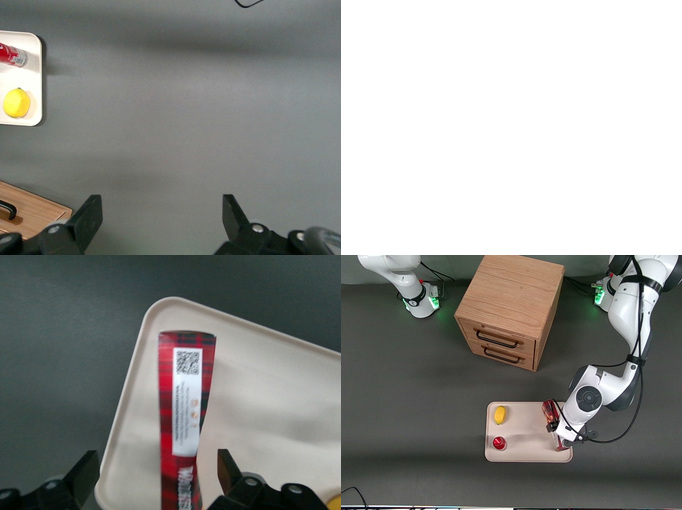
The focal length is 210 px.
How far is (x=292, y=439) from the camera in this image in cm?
26.4

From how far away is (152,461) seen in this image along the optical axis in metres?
0.252

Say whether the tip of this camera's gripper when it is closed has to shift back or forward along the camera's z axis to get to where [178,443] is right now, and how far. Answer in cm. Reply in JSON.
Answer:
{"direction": "back", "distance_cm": 3.3}

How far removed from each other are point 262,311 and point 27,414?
0.299m

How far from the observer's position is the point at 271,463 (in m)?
0.265

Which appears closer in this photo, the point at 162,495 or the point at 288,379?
the point at 162,495

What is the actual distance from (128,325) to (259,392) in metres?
0.175

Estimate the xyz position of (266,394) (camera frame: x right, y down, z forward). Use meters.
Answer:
(0.117, 0.012, 0.254)

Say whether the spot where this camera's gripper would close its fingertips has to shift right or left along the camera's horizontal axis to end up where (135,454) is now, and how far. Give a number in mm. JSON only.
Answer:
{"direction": "left", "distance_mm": 32}

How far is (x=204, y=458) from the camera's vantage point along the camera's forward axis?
25.7 centimetres

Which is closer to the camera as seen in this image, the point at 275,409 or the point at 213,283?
the point at 213,283

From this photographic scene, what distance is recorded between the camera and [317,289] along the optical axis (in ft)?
0.807

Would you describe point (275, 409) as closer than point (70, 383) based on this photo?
No

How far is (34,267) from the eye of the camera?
22.1 cm

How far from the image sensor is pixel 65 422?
0.240 meters

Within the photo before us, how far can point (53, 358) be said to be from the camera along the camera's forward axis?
23.2 cm

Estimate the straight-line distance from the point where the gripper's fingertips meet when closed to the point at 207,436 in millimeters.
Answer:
107

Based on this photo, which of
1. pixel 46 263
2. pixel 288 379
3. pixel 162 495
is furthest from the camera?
pixel 288 379

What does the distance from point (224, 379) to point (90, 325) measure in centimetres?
16.7

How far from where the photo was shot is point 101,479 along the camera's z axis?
9.64 inches

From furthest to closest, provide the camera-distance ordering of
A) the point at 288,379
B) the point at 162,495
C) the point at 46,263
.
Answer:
the point at 288,379 → the point at 46,263 → the point at 162,495

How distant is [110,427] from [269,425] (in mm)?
195

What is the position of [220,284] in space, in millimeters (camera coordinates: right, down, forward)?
(56, -116, 237)

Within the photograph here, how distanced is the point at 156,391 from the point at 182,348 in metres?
0.129

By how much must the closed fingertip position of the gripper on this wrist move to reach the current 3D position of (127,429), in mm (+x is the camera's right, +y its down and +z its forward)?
(-41, 0, 81)

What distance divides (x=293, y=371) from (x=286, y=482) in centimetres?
14.5

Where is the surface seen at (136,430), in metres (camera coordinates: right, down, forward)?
(-0.043, 0.053, 0.246)
